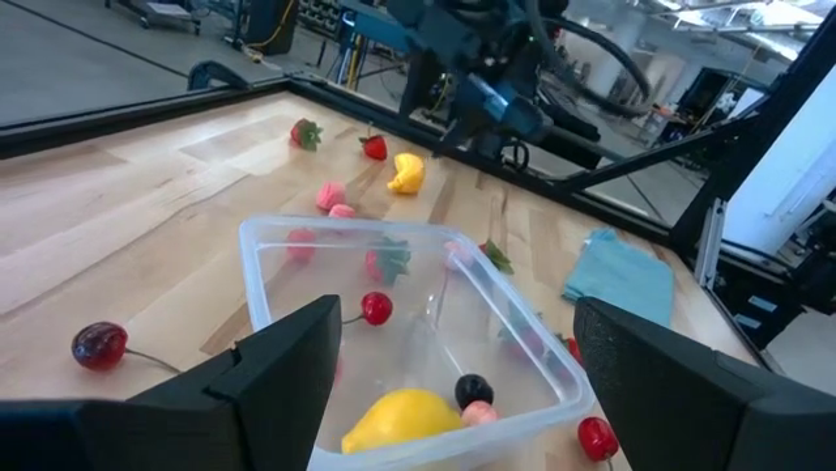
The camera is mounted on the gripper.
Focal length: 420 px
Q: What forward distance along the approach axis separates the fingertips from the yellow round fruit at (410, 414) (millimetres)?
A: 69
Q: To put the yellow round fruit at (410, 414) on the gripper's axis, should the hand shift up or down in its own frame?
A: down
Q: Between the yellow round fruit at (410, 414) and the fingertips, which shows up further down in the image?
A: the yellow round fruit at (410, 414)
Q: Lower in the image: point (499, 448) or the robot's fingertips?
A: point (499, 448)
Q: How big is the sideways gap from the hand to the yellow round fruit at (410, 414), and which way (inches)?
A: 0.6 to the left
